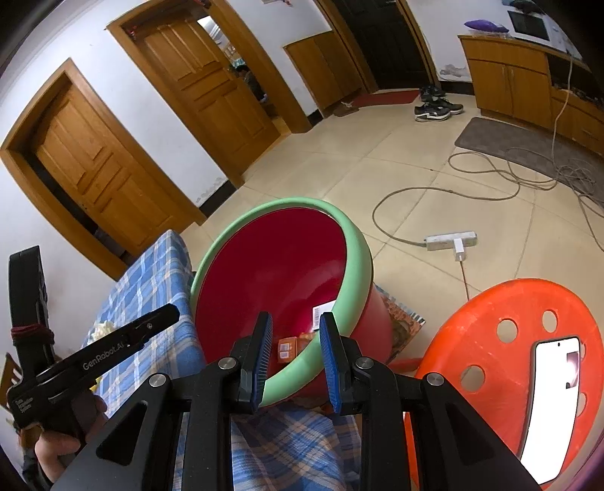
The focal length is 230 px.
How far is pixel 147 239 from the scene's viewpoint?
193.9 cm

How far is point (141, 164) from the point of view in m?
1.52

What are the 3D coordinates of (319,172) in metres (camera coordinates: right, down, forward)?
(0.146, -0.548, 1.414)

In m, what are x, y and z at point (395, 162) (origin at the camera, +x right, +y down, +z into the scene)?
(0.534, -0.523, 1.115)

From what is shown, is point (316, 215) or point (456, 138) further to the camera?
point (456, 138)

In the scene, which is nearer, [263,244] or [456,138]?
[263,244]

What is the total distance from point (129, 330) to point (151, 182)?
2.04 metres

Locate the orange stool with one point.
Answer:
(491,340)

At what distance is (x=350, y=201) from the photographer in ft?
3.61

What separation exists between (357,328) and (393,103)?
2.23 metres

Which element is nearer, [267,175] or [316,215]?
[316,215]

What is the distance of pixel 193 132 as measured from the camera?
4.966 feet

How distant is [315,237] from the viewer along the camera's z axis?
319 mm

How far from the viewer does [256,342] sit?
3.48 inches

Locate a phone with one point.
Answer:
[551,408]

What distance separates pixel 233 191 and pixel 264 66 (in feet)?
4.03

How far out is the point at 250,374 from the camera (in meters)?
0.07

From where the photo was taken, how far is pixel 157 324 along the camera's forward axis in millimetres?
162

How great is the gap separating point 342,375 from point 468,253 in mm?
792
